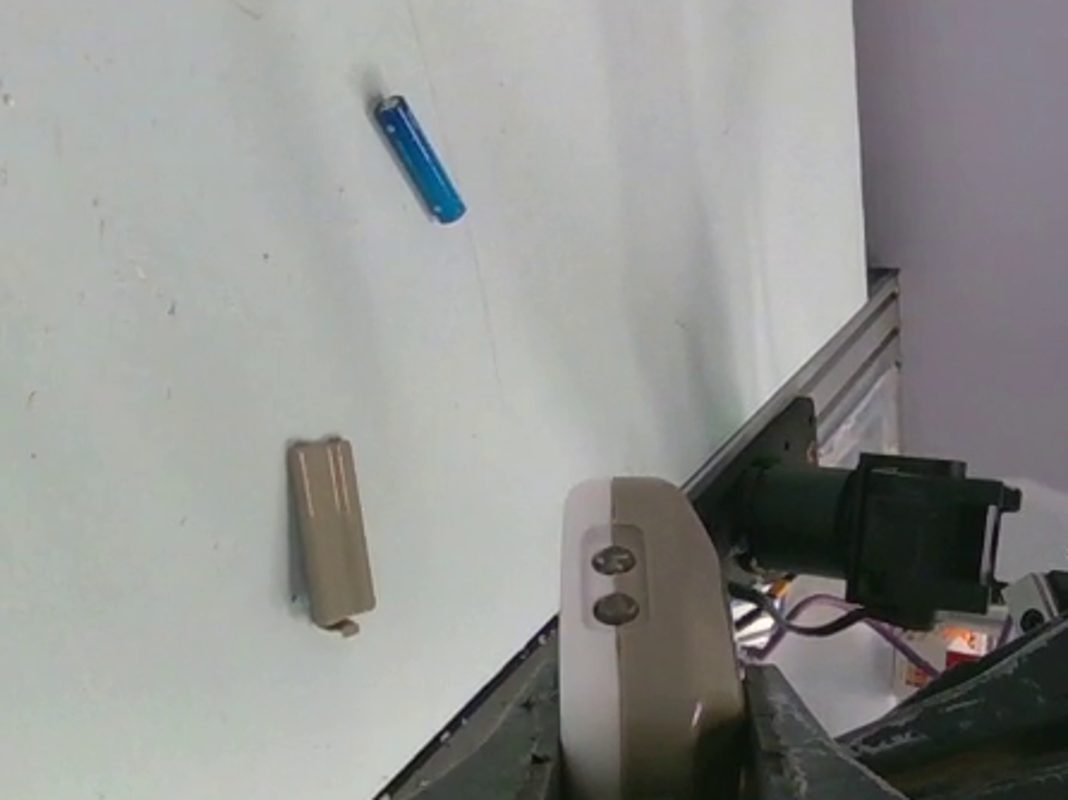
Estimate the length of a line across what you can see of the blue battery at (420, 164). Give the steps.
True span ≈ 4.3 cm
Edges: (383, 98), (453, 220)
Span in the image = √((453 − 383)² + (220 − 98)²) = 141 px
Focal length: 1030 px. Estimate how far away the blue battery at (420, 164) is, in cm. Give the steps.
Depth = focal length × true span ÷ span in the image = 1030 × 4.3 ÷ 141 = 31.4 cm
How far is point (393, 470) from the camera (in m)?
0.350
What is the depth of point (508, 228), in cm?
38.8
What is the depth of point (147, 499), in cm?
26.9
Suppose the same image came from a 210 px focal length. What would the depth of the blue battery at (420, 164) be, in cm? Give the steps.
Depth = focal length × true span ÷ span in the image = 210 × 4.3 ÷ 141 = 6.4 cm
